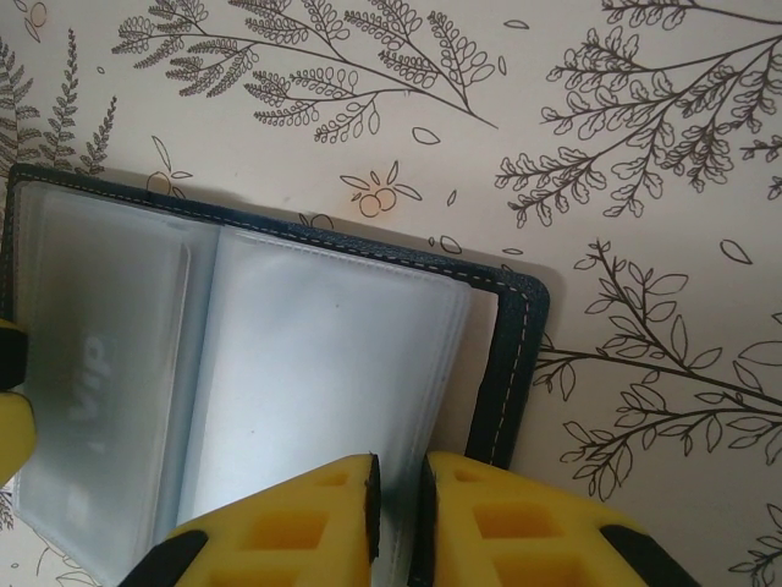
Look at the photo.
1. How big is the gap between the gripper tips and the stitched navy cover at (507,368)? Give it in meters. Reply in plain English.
roughly 0.029 m
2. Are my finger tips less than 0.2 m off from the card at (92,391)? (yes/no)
yes
